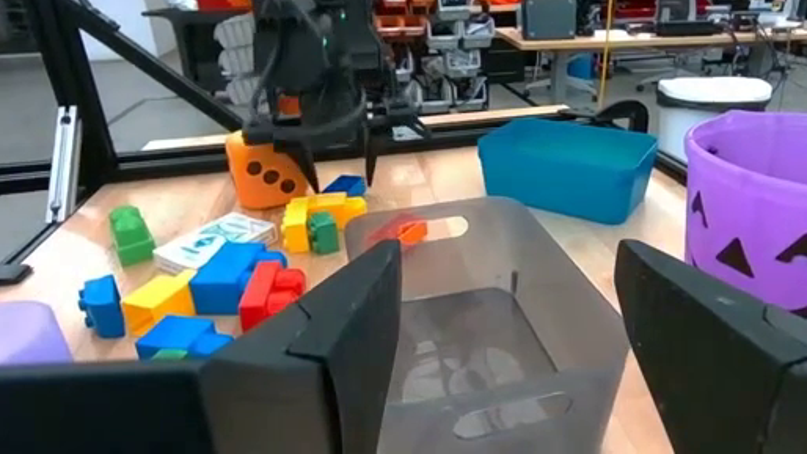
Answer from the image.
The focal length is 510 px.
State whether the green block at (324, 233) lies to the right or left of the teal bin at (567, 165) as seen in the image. left
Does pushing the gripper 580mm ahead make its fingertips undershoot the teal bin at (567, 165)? no
